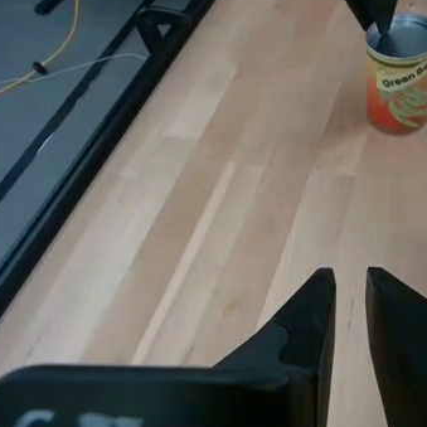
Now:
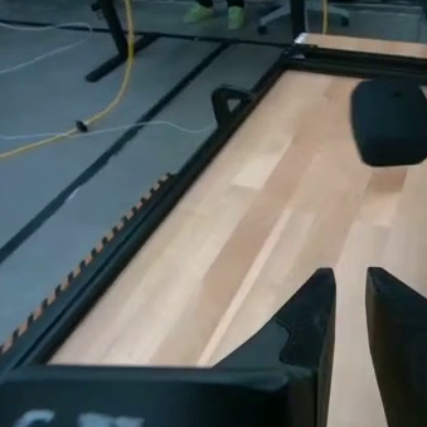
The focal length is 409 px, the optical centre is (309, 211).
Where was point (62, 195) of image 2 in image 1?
[32, 148]
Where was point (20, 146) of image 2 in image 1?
out of view
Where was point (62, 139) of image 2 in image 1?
[22, 84]
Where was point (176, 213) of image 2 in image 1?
[100, 180]
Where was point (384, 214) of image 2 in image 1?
[348, 159]
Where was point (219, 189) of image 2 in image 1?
[151, 144]
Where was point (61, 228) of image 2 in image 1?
[36, 183]
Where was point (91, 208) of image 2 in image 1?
[64, 158]
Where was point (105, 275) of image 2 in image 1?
[14, 270]
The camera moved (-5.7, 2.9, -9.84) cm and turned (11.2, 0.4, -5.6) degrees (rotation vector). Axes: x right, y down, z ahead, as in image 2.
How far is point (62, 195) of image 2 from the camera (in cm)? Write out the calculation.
In image 1: (32, 148)
Lens distortion: small
Without the rotation = (32, 148) rotated by (-11.2, -0.4, 5.6) degrees = (36, 202)
Disparity in x = 36 − 62 = -26 px
Pixels from centre = 36 − 309 = -273 px
Depth = (focal length × move right − pixels from centre × move ahead) ÷ disparity = (409 × (-5.7) − (-273) × (-9.84)) ÷ (-26) = (-2331.3 − 2686.32) ÷ (-26) = -5017.62 ÷ (-26) = 193.0 cm
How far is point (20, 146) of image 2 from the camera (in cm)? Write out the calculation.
In image 1: out of view, so can't triangulate
Depth by eye ≈ 223.1 cm
